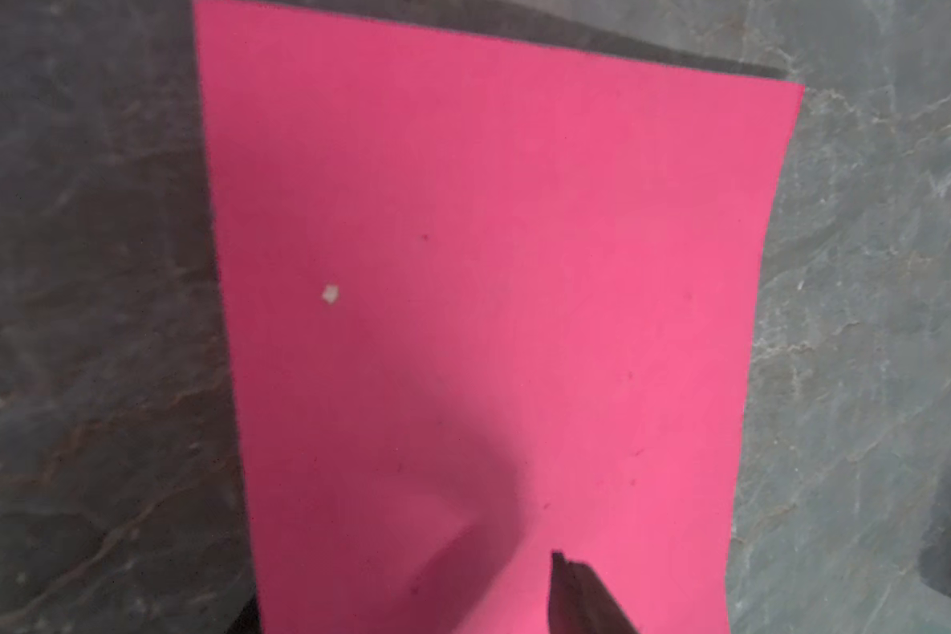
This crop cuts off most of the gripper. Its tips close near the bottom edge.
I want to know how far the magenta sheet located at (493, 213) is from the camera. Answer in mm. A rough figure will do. I'd estimate 101mm.
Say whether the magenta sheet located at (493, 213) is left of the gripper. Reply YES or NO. NO
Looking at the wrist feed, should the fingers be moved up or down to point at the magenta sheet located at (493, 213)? Up, in its own frame.
